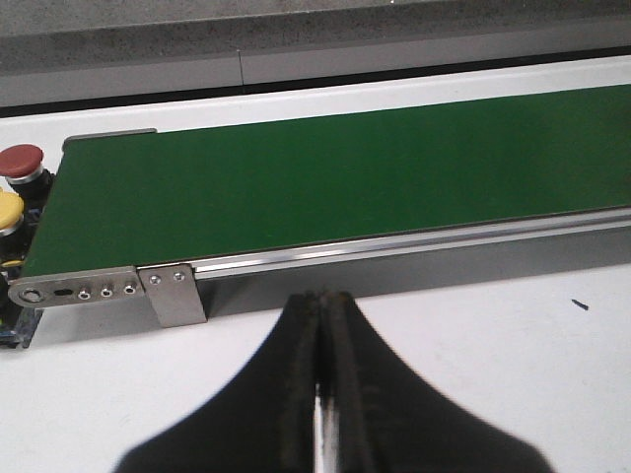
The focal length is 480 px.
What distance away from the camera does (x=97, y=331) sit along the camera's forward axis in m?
0.365

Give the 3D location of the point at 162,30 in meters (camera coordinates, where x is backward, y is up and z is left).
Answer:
(-0.517, 0.196, 0.164)

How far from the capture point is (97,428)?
0.314 m

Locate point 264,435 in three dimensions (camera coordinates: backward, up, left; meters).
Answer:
(-0.063, -0.028, 0.007)

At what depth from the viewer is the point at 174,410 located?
322 mm

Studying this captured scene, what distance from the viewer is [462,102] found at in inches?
17.40

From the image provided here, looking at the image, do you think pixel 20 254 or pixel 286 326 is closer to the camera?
pixel 286 326

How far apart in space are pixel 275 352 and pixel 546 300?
1.135ft

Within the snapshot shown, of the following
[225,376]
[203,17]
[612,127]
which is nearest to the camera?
[225,376]

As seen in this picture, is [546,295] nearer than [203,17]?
Yes

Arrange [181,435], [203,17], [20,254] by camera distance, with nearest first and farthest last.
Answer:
[181,435] → [20,254] → [203,17]

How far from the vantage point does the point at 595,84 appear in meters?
0.589

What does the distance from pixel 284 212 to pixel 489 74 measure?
393 millimetres

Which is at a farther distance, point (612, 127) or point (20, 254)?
point (612, 127)

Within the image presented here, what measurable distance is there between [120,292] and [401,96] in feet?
1.299

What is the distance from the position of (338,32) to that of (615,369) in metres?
0.422

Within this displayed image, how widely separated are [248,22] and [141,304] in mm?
321

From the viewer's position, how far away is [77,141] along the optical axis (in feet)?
1.363

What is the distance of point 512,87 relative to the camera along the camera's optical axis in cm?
58.8

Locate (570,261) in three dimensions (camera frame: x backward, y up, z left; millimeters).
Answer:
(-405, -39, -211)

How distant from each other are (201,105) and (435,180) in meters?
0.320

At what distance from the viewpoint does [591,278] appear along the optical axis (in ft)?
1.286

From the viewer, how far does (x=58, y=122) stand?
55.3 centimetres
